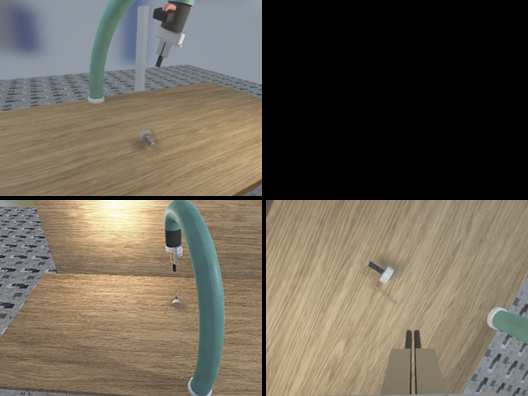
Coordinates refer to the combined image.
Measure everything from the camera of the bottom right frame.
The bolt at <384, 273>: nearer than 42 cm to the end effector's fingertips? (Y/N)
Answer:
Y
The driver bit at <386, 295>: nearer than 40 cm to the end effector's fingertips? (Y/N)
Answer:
Y
